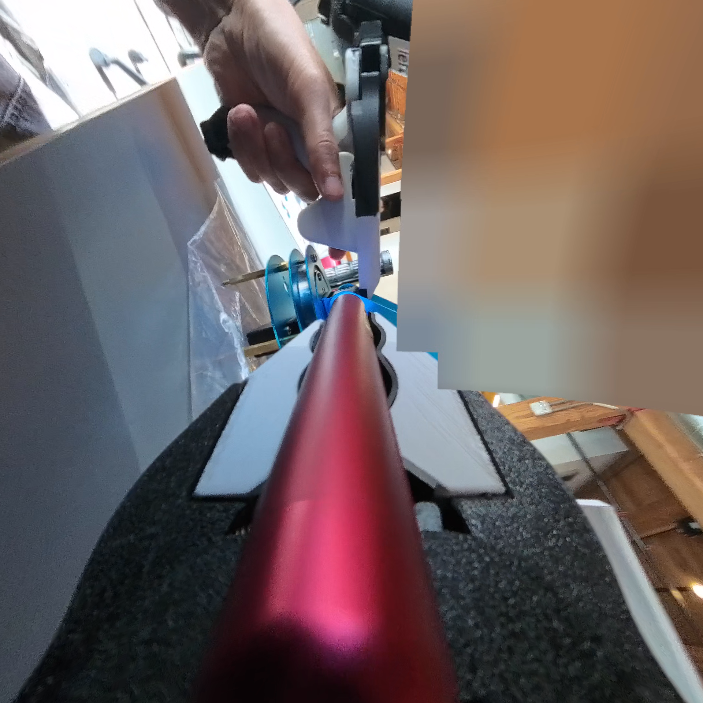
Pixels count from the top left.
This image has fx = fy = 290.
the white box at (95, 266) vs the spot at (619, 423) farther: The spot at (619, 423).
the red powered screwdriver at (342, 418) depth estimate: 0.06 m.
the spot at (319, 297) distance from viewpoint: 0.21 m.
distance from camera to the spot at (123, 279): 0.14 m.
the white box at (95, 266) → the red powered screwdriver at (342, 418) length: 0.13 m.
